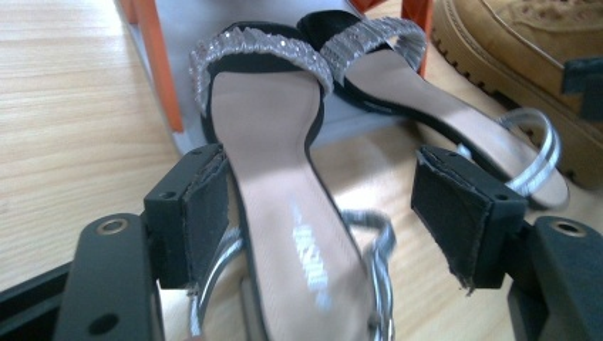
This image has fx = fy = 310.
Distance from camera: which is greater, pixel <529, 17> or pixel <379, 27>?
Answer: Pixel <529, 17>
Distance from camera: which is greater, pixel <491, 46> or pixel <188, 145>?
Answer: Pixel <491, 46>
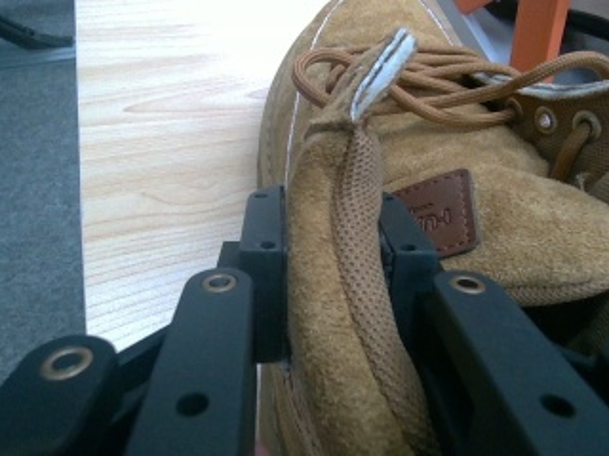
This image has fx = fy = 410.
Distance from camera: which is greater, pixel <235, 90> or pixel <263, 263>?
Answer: Pixel <235, 90>
